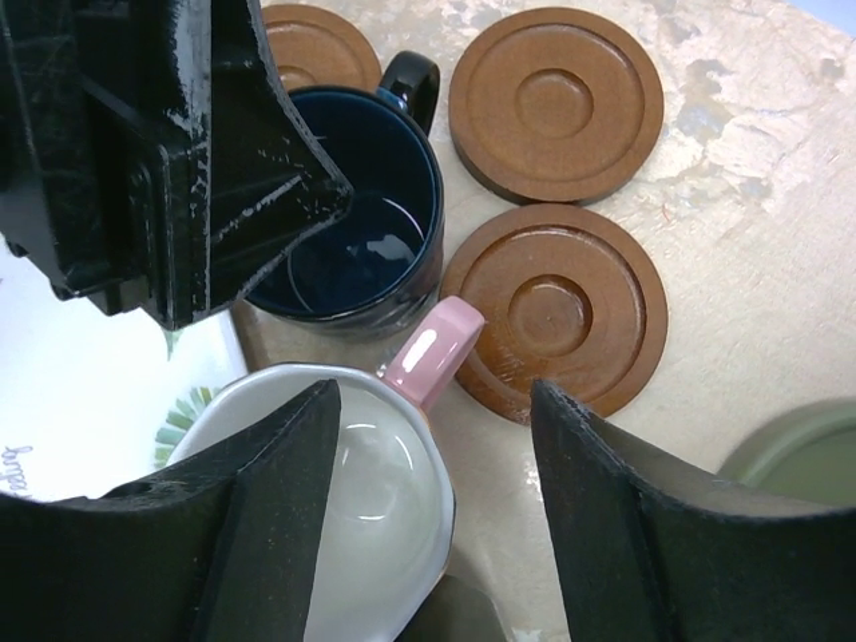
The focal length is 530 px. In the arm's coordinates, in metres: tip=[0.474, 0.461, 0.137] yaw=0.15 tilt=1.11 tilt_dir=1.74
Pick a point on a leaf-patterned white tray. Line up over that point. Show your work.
Leaf-patterned white tray: at (102, 393)
Where the gripper would land: (435, 397)
Offset right in the image ≈ -0.169 m
Offset up in the image ≈ 0.011 m
Image right, in the arm's axes = (cos(yaw), sin(yaw)) = (cos(0.15), sin(0.15)) = (0.989, 0.149)
Image up, in the arm's axes = (-sin(yaw), cos(yaw)) = (-0.149, 0.989)
Move = offset right × image right + offset up × image up = -0.169 × (0.989, 0.149) + 0.011 × (-0.149, 0.989) = (-0.169, -0.014) m
New position = tip + move = (0.474, 0.461) + (-0.169, -0.014) = (0.305, 0.447) m
Length of the move = √((-0.169)² + (-0.014)²) = 0.170 m
Lined up to begin with (within 0.02 m)? 0.170 ≥ 0.02, so no
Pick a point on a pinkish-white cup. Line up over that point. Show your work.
Pinkish-white cup: at (384, 549)
Where the gripper would land: (435, 397)
Offset right in the image ≈ -0.016 m
Offset up in the image ≈ -0.044 m
Image right, in the arm's axes = (cos(yaw), sin(yaw)) = (cos(0.15), sin(0.15)) = (0.989, 0.149)
Image up, in the arm's axes = (-sin(yaw), cos(yaw)) = (-0.149, 0.989)
Move = offset right × image right + offset up × image up = -0.016 × (0.989, 0.149) + (-0.044) × (-0.149, 0.989) = (-0.009, -0.046) m
New position = tip + move = (0.474, 0.461) + (-0.009, -0.046) = (0.465, 0.415) m
Length of the move = √((-0.009)² + (-0.046)²) = 0.047 m
Lined up to begin with (within 0.02 m)? 0.047 ≥ 0.02, so no
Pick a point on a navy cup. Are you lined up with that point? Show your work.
Navy cup: at (361, 277)
Where the gripper would land: (435, 397)
Offset right in the image ≈ -0.041 m
Offset up in the image ≈ 0.069 m
Image right, in the arm's axes = (cos(yaw), sin(yaw)) = (cos(0.15), sin(0.15)) = (0.989, 0.149)
Image up, in the arm's axes = (-sin(yaw), cos(yaw)) = (-0.149, 0.989)
Move = offset right × image right + offset up × image up = -0.041 × (0.989, 0.149) + 0.069 × (-0.149, 0.989) = (-0.051, 0.062) m
New position = tip + move = (0.474, 0.461) + (-0.051, 0.062) = (0.423, 0.523) m
Length of the move = √((-0.051)² + 0.062²) = 0.080 m
Lined up (within 0.02 m)? 0.080 ≥ 0.02, so no
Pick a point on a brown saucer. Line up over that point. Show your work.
Brown saucer: at (557, 92)
Where the gripper would land: (435, 397)
Offset right in the image ≈ 0.059 m
Offset up in the image ≈ 0.166 m
Image right, in the arm's axes = (cos(yaw), sin(yaw)) = (cos(0.15), sin(0.15)) = (0.989, 0.149)
Image up, in the arm's axes = (-sin(yaw), cos(yaw)) = (-0.149, 0.989)
Move = offset right × image right + offset up × image up = 0.059 × (0.989, 0.149) + 0.166 × (-0.149, 0.989) = (0.034, 0.173) m
New position = tip + move = (0.474, 0.461) + (0.034, 0.173) = (0.508, 0.634) m
Length of the move = √(0.034² + 0.173²) = 0.176 m
Lined up to begin with (within 0.02 m)? 0.176 ≥ 0.02, so no
